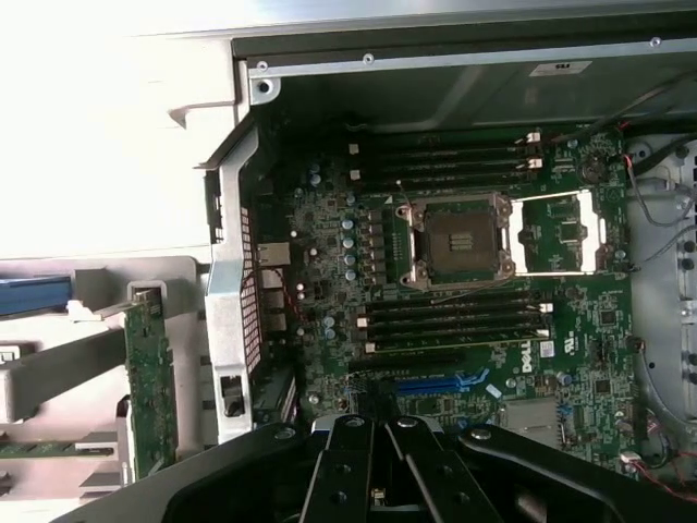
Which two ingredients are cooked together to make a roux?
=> Flour and fat
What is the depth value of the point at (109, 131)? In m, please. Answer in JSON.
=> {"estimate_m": 0.364}
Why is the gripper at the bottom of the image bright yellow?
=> The gripper at the bottom of the image is black, not bright yellow.
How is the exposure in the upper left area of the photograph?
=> The upper left area is overexposed and appears almost entirely white.
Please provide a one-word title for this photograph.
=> Motherboard
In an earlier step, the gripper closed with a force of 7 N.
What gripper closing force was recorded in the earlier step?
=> The recorded gripper closing force was 7 N.
